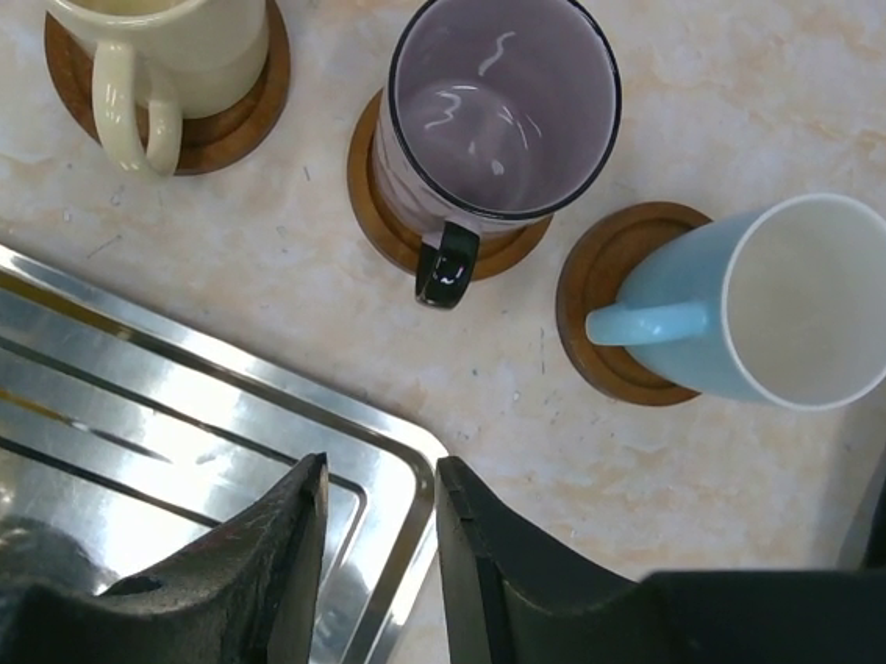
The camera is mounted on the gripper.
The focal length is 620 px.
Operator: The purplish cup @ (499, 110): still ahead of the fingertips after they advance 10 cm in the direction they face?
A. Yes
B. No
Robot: A.
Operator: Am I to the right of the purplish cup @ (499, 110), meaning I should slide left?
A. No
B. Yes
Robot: A.
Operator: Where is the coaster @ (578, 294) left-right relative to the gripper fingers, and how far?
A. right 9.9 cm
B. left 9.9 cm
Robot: A.
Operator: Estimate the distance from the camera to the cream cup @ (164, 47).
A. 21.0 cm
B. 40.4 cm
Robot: A.
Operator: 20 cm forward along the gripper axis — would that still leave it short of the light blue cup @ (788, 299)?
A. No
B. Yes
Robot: A.
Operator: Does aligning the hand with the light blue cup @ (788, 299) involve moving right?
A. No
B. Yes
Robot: B.
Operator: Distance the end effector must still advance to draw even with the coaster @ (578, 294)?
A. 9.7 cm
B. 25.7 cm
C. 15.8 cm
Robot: C.
